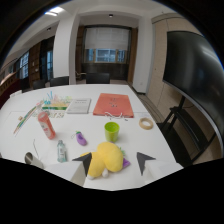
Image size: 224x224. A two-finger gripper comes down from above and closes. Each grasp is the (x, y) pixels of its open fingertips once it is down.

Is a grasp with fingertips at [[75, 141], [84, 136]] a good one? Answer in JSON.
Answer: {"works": true}

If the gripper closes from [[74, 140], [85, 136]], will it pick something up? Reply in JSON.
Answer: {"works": true}

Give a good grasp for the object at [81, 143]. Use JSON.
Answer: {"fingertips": [[75, 140], [84, 135]]}

